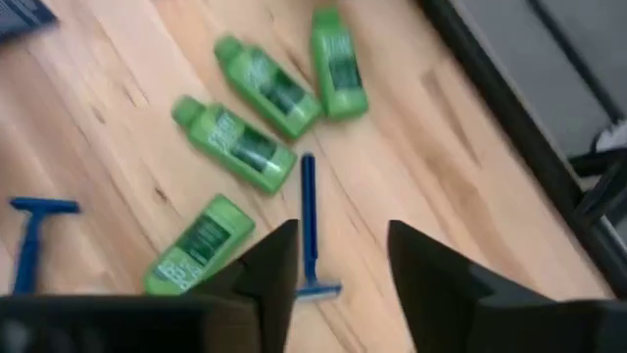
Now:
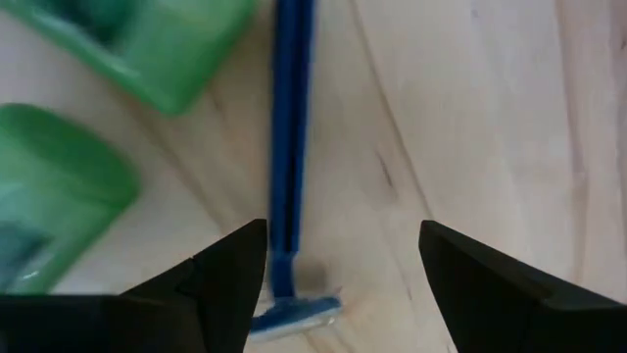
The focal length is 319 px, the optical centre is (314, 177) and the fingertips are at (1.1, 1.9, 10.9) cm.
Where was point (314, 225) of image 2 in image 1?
[323, 243]
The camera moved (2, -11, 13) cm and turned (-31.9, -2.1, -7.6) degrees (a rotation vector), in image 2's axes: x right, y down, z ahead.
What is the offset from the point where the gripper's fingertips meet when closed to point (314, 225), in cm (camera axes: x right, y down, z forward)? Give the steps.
In image 1: (323, 243)
Lens distortion: small
Without the rotation = (323, 243) rotated by (31.9, 2.1, 7.6) degrees = (339, 62)
Parallax in y = 62 - 225 = -163 px
Pixels from centre = 62 - 177 = -115 px
Depth = (focal length × move down - pixels from centre × move ahead) / parallax = (319 × (-11) - (-115) × 13) / (-163) = (-3509 - (-1495)) / (-163) = -2014 / (-163) = 12.4 cm
Right of the camera = (x - centre x) × depth / focal length = (314 - 314) × 12.4 / 319 = 0.0 cm
Down from the camera = (y - centre y) × depth / focal length = (225 - 177) × 12.4 / 319 = 1.9 cm
Offset = (right, down, depth) - fingertips = (0.0, 1.9, 12.4) - (1.1, 1.9, 10.9) = (-1.1, 0.0, 1.5) cm
Between the fingers? maybe
